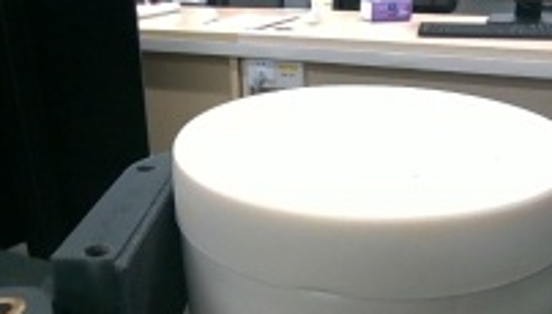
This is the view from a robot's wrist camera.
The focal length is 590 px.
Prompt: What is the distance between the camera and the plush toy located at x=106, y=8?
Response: I can't find the plush toy in this picture.

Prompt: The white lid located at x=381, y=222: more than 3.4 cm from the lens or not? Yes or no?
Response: Yes.

